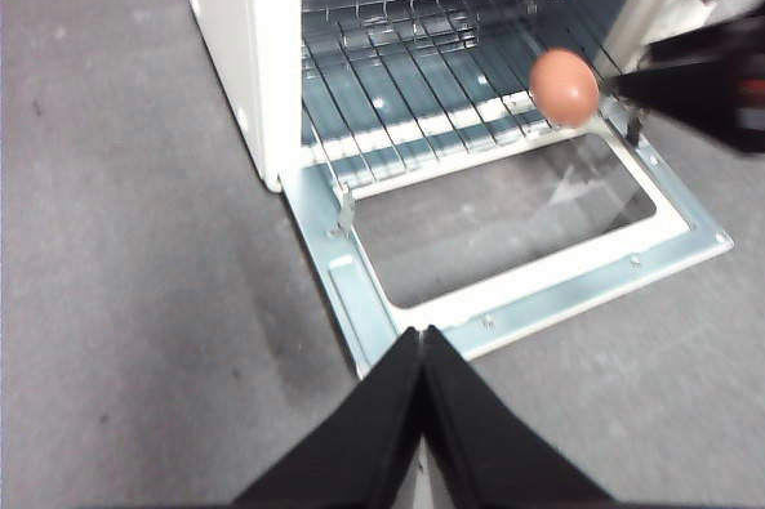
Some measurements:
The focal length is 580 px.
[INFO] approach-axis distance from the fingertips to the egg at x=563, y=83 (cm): 27.9
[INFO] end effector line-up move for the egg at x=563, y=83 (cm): 9.0 right, 0.9 up
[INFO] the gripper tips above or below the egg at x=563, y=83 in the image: below
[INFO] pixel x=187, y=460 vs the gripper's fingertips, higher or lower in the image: lower
